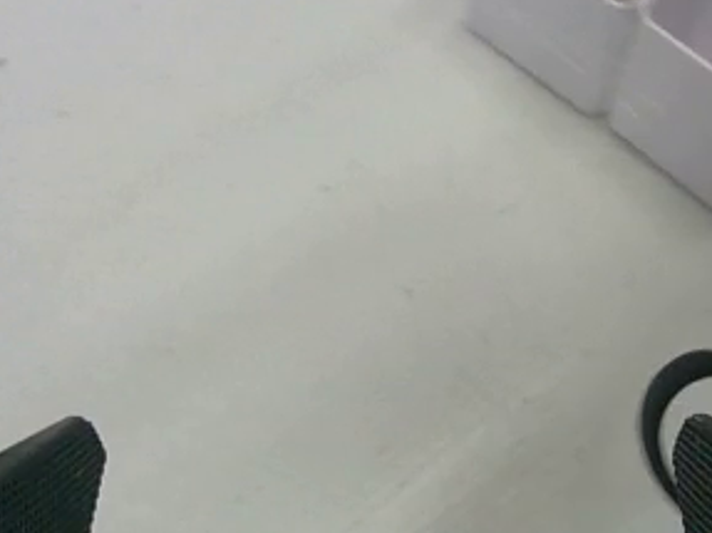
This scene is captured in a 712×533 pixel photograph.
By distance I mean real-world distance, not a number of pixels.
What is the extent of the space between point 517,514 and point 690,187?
177 mm

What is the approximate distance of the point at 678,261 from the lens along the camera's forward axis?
416 millimetres

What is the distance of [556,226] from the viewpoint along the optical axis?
1.399 feet

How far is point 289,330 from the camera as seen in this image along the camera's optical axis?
1.313 ft

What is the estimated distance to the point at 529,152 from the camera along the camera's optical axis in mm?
449

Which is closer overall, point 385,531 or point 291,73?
point 385,531

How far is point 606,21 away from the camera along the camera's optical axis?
410 mm

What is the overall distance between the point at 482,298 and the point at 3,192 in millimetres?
216

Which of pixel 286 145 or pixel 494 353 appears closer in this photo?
pixel 494 353

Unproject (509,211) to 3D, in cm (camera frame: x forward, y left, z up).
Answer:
(43.1, -6.9, 2.4)

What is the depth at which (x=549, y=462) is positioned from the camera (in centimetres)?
36.7

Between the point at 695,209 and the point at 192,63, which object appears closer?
the point at 695,209

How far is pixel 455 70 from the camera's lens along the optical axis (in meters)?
0.48

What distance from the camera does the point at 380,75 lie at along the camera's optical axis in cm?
47.5

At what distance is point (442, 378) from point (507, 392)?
2.7 centimetres

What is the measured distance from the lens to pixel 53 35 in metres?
0.49

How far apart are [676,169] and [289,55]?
19.3 cm

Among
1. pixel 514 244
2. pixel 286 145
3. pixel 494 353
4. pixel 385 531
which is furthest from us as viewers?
pixel 286 145

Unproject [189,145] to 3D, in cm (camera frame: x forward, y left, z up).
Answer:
(45.4, 7.5, 5.5)

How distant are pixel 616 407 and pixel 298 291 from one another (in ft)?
0.46

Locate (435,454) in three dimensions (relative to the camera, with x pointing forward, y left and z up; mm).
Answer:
(370, -31, -73)

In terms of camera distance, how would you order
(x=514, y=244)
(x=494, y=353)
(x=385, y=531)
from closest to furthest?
(x=385, y=531) < (x=494, y=353) < (x=514, y=244)

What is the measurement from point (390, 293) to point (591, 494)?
11.7cm
